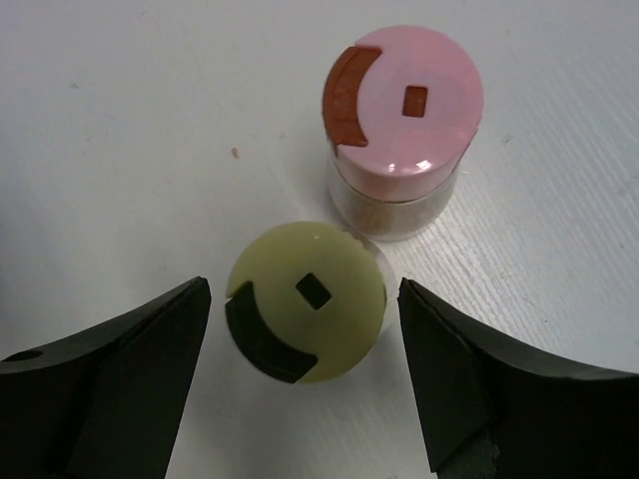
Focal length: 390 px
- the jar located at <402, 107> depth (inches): 4.4
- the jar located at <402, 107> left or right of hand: right
